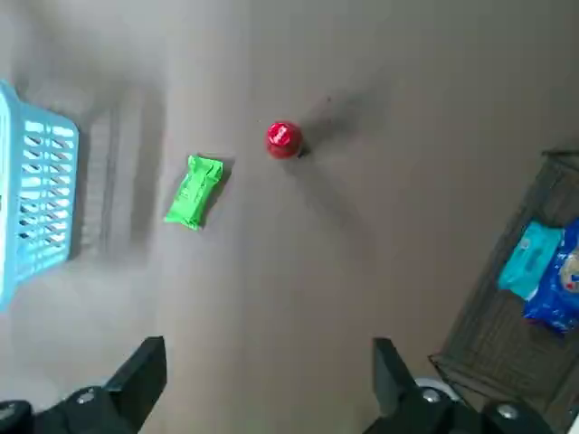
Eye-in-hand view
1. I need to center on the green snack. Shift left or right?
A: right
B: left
B
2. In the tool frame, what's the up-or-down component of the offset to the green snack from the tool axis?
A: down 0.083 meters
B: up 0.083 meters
B
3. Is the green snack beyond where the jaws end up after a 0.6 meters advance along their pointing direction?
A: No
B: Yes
A
